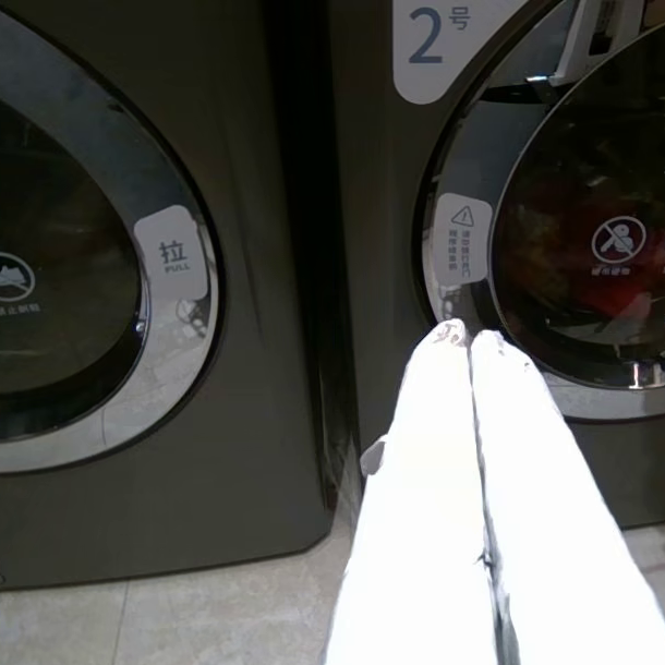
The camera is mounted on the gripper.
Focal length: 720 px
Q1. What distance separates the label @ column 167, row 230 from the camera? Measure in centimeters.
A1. 64.5 centimeters

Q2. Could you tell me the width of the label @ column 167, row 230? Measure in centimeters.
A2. 5.5 centimeters

